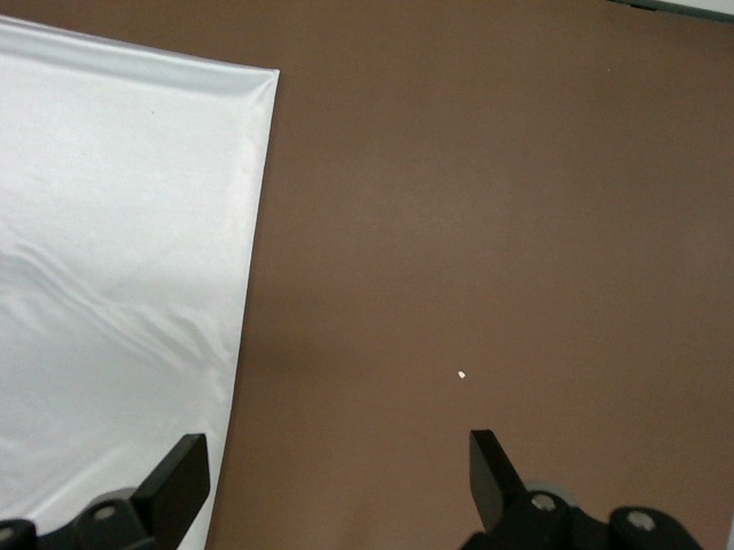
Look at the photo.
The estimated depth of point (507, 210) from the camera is 58.7 centimeters.
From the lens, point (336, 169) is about 57.1 centimeters away.
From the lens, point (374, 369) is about 59.2 centimeters away.
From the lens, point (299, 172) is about 56.8 centimeters away.
